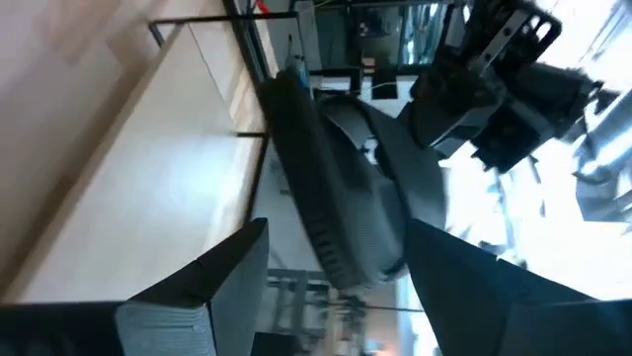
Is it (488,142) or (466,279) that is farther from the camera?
(488,142)

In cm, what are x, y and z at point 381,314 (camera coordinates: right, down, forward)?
(76.9, 158.2, 364.8)

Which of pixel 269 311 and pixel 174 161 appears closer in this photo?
pixel 174 161

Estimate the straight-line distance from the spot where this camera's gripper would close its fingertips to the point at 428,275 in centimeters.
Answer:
3.0

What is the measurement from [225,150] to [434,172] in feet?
1.150

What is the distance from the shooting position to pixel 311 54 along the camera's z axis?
5.210m

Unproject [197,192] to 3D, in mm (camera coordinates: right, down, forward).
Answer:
(-151, 21, 413)

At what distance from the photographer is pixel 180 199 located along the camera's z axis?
1.226ft

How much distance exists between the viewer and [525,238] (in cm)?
295.3

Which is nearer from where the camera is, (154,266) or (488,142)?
(488,142)

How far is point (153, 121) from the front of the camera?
1.052 feet

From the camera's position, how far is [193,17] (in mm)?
470

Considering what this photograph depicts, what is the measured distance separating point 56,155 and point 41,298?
116 mm

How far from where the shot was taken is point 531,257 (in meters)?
2.868

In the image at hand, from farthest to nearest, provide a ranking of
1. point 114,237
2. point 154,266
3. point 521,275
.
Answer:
point 154,266 > point 114,237 > point 521,275

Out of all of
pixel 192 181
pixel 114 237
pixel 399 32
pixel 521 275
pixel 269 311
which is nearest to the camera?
pixel 521 275

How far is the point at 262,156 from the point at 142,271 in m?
0.508

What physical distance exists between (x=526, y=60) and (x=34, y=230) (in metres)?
0.414

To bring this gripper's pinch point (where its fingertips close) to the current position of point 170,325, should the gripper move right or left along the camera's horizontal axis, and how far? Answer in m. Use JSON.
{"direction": "left", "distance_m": 0.030}

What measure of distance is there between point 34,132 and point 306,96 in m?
0.248

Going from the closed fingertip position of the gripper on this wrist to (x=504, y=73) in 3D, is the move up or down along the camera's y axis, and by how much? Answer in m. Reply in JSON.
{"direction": "up", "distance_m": 0.103}

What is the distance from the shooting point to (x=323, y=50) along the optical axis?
514.8 cm

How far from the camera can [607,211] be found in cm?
241.3

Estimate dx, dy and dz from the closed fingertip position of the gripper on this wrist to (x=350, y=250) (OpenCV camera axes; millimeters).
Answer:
(3, 9, 11)

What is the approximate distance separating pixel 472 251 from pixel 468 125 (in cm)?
19.7

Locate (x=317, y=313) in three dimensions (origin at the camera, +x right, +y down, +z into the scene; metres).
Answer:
(0.034, 1.426, 3.316)

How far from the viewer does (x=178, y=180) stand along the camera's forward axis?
36.7 cm
